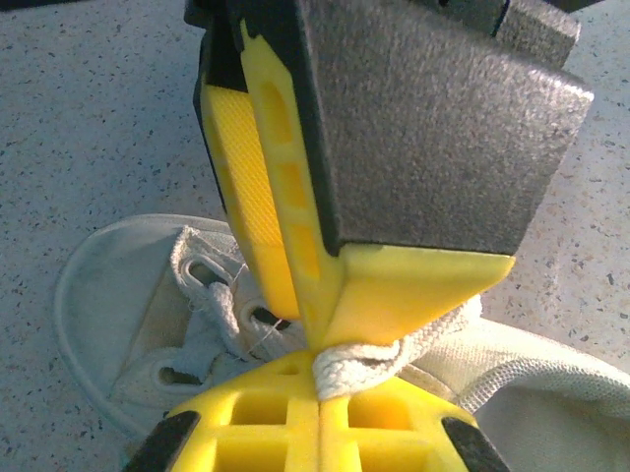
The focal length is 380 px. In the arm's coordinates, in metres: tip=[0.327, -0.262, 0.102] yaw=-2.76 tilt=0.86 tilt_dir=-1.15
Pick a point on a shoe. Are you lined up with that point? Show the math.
Shoe: pixel (162, 319)
Spot straight below the gripper: (329, 383)
Gap right in the picture ≈ -0.059 m
Gap up in the picture ≈ 0.020 m
Picture right, in the arm's axes = (cos(yaw), sin(yaw)) = (cos(-2.76), sin(-2.76)) = (-0.928, -0.372)
Picture up, in the arm's axes = (-sin(yaw), cos(yaw)) = (0.372, -0.928)
Move = gap right * picture right + gap up * picture up = -0.059 * (-0.928, -0.372) + 0.020 * (0.372, -0.928) = (0.062, 0.003) m
Goal = tip + move = (0.327, -0.262) + (0.062, 0.003) = (0.389, -0.259) m
Length of the move = sqrt(0.062^2 + 0.003^2) = 0.062 m
Lined up (within 0.02 m)? 0.062 >= 0.02, so no
